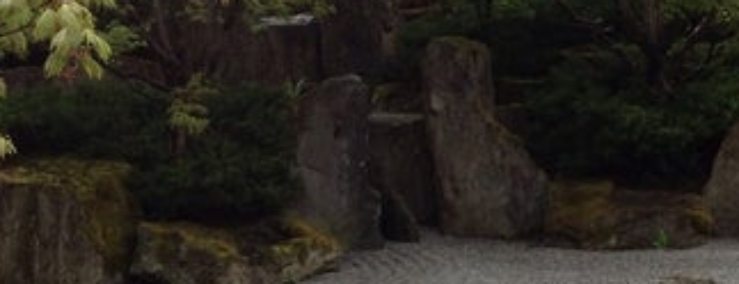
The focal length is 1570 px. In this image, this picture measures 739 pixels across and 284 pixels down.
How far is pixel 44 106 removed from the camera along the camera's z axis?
18945mm

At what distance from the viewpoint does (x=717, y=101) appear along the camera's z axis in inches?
822

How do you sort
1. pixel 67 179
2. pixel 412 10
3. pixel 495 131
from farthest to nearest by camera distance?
pixel 412 10, pixel 495 131, pixel 67 179

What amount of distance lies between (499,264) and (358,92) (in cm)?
291

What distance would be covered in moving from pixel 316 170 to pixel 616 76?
482cm

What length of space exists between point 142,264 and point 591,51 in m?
8.34

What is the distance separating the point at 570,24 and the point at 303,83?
14.7 feet

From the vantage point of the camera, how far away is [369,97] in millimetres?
22248

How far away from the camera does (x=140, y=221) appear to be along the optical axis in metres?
18.4

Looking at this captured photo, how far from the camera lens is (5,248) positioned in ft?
57.8

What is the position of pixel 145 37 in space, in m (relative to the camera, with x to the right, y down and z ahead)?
(-2.82, -1.31, 19.70)

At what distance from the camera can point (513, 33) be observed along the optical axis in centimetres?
2321

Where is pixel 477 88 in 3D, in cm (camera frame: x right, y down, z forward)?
(145, -72, 2122)

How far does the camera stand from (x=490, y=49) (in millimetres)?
23210

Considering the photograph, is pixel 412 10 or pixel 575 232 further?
pixel 412 10

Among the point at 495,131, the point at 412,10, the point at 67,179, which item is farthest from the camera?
the point at 412,10

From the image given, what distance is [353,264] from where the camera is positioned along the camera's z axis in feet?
63.4

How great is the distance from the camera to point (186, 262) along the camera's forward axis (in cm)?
1765

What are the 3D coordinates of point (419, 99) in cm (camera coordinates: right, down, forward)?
(73, -62, 2290)

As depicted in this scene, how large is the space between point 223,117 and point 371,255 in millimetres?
2586

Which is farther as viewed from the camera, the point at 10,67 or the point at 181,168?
the point at 10,67

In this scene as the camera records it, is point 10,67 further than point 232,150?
Yes

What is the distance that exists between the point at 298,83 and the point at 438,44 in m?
1.97
